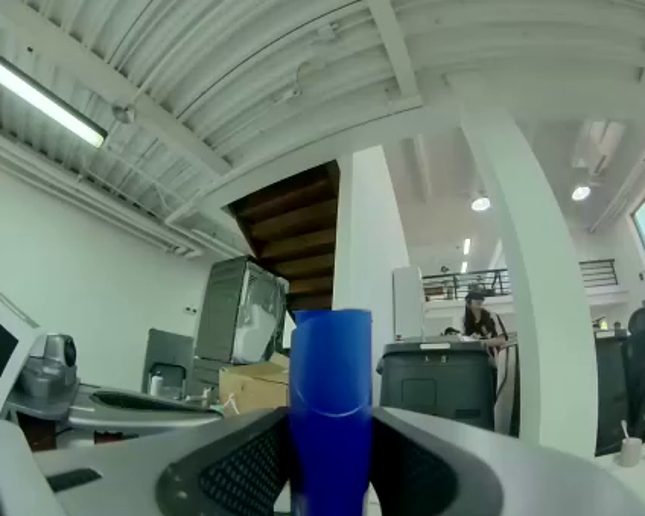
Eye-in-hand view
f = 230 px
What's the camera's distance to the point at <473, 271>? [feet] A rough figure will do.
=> The point at <473, 271> sits 17 ft from the camera.
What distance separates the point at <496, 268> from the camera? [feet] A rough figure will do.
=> The distance between the camera and the point at <496, 268> comes out to 17 ft.
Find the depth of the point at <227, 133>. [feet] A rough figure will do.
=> The z-distance from the camera to the point at <227, 133> is 6 ft.
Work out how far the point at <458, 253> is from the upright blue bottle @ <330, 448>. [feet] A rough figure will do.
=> The distance of the point at <458, 253> from the upright blue bottle @ <330, 448> is about 21 ft.
